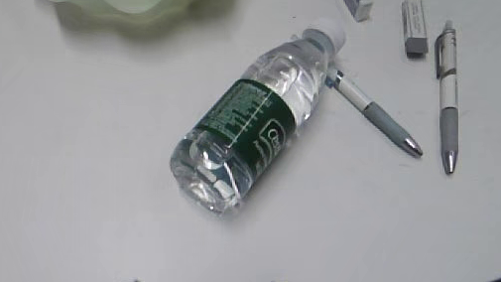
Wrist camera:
### Looking at this picture, how long is the bottle near 217,161?
17.7 centimetres or so.

### Is the bottle near 217,161's width bigger than 4 centimetres? Reply YES or NO.
YES

### Compute the depth of the bottle near 217,161 in camera coordinates.
Maybe 32.1 centimetres.

